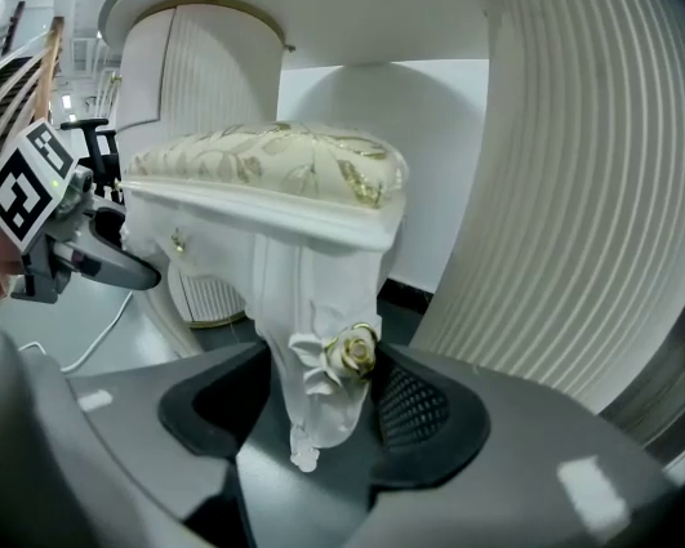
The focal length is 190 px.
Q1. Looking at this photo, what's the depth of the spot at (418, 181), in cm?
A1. approximately 49.2 cm

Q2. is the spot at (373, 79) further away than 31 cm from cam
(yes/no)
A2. yes

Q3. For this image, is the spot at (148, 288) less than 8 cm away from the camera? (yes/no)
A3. no

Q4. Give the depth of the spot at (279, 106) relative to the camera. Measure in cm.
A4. approximately 53.5 cm

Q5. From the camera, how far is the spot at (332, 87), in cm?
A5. approximately 44.7 cm

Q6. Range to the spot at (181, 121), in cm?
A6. approximately 19.3 cm

